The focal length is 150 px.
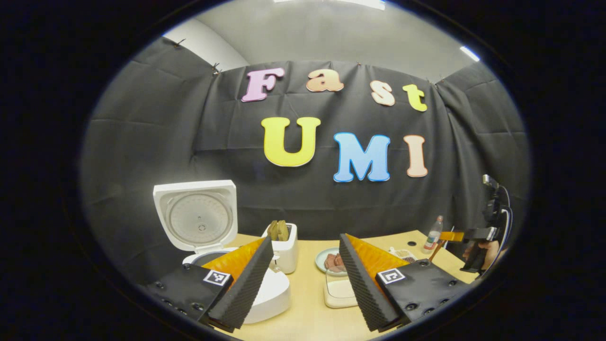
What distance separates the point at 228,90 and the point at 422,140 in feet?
4.943

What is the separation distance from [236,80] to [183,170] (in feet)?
2.883

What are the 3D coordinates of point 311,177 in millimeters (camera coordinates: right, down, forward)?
(47, 33, 891)

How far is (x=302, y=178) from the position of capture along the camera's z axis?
89.5 cm

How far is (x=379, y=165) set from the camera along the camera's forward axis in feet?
2.769

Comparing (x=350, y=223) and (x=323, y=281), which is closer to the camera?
(x=323, y=281)

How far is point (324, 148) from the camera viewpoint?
34.69 inches

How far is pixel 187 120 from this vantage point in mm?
772

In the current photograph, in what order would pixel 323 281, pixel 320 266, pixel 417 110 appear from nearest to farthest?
pixel 323 281
pixel 320 266
pixel 417 110

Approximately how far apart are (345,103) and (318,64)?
1.461ft

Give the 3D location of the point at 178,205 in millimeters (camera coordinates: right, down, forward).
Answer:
(-350, 105, 302)

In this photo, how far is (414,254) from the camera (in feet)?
1.586

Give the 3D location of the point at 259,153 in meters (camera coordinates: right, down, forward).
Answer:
(-0.278, -0.132, 0.902)

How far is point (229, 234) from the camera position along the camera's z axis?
1.505 feet

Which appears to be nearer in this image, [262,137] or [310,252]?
[310,252]

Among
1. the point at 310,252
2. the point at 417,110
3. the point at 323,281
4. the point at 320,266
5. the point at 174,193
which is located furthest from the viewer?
the point at 417,110

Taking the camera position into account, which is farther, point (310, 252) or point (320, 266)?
point (310, 252)

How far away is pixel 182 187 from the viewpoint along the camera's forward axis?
11.52 inches

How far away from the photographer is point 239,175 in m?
0.905

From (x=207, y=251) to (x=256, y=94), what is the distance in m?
1.102

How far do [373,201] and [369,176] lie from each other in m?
0.184

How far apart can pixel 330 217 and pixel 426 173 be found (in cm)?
77.3

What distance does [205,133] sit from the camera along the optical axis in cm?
90.9
